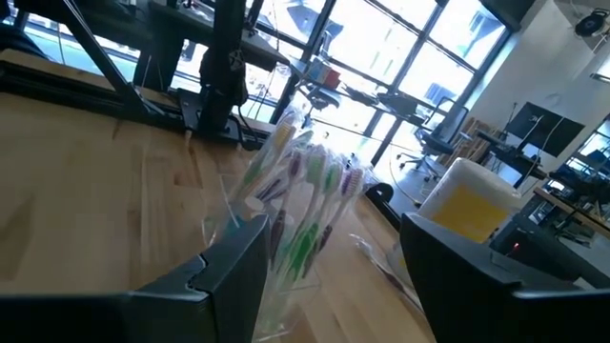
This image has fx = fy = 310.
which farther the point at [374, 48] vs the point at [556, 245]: The point at [374, 48]
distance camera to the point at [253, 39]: 1.09 meters
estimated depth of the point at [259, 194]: 0.34 meters
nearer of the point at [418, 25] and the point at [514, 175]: The point at [514, 175]
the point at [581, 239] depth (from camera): 2.95 meters
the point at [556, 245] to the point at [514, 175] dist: 1.03 meters
